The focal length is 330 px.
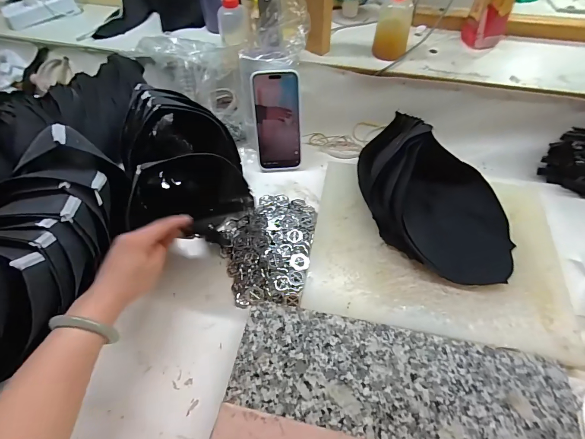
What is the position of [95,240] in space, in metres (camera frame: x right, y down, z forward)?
(-0.283, 0.030, 0.479)

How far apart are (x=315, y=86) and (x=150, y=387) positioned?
22.90 inches

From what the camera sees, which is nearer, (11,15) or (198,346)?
(198,346)

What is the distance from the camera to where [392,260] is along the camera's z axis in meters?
0.477

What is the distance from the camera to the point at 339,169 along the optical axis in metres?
0.583

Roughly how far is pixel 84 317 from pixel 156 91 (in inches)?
15.81

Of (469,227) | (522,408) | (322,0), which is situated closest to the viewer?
(522,408)

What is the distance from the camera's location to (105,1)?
880mm

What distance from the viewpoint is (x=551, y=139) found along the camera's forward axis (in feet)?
2.004

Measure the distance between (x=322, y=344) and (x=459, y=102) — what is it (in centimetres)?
51.3

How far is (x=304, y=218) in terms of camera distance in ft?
1.751

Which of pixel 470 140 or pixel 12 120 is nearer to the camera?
pixel 12 120

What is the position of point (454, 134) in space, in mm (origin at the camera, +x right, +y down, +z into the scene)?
(317, -166, 655)

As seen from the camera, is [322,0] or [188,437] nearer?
[188,437]

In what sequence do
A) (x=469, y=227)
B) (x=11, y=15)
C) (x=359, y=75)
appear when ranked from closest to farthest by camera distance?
(x=469, y=227) < (x=359, y=75) < (x=11, y=15)

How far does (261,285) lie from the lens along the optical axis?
1.548ft

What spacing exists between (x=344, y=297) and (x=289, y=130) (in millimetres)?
298

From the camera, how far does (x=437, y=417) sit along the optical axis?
1.191 feet

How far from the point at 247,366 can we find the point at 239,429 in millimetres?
64

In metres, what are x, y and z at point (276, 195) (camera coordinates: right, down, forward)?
(-0.027, -0.041, 0.583)

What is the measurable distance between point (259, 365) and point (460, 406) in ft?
0.750

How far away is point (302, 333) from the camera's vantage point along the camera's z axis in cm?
41.9

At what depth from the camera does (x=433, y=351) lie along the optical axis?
402 millimetres
